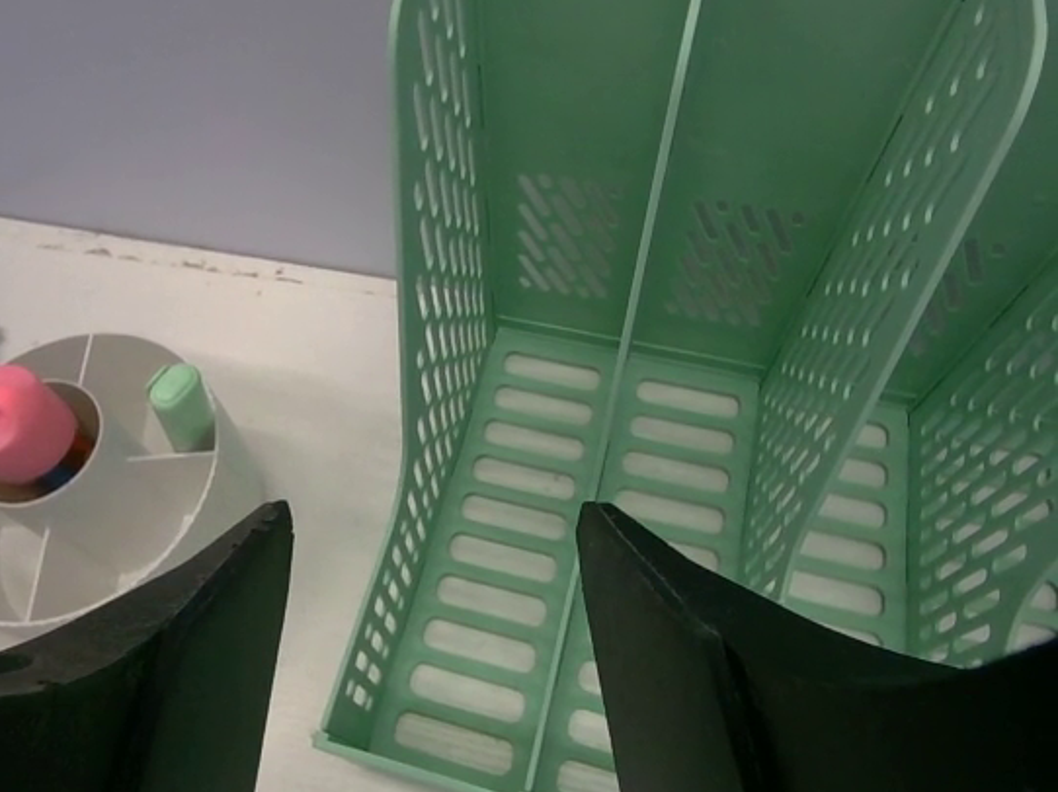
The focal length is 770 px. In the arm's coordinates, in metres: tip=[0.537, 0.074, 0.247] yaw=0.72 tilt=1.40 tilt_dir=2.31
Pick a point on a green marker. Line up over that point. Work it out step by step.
Green marker: pixel (180, 398)
Where the gripper would land: (486, 733)
Gap right in the picture ~ -0.115 m
Gap up in the picture ~ 0.107 m
Picture right, in the arm's axes = (cos(yaw), sin(yaw)) = (cos(0.72), sin(0.72)) = (0.752, 0.659)
Picture up, in the arm's axes = (-sin(yaw), cos(yaw)) = (-0.659, 0.752)
Move = gap right * picture right + gap up * picture up = -0.115 * (0.752, 0.659) + 0.107 * (-0.659, 0.752) = (-0.157, 0.005) m
New position = tip + move = (0.537, 0.074) + (-0.157, 0.005) = (0.380, 0.079) m
Distance to move = sqrt((-0.157)**2 + 0.005**2) = 0.157 m
Already lined up (within 0.02 m)? 0.157 >= 0.02, so no
